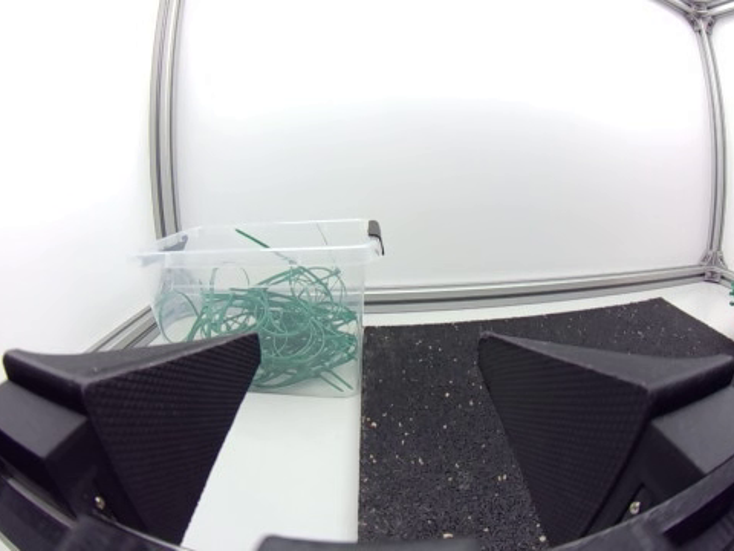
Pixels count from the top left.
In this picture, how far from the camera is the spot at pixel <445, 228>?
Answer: 615 mm.
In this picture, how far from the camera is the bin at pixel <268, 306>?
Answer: 335 mm.
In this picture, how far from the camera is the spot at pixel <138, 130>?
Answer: 474 mm.
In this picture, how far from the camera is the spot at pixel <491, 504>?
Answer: 206 mm.
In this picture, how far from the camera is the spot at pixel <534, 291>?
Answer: 605 mm.
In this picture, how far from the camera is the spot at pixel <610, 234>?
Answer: 619 mm.
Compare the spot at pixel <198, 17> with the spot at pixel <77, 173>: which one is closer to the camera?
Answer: The spot at pixel <77, 173>.
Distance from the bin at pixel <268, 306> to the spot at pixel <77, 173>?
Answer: 347 mm.
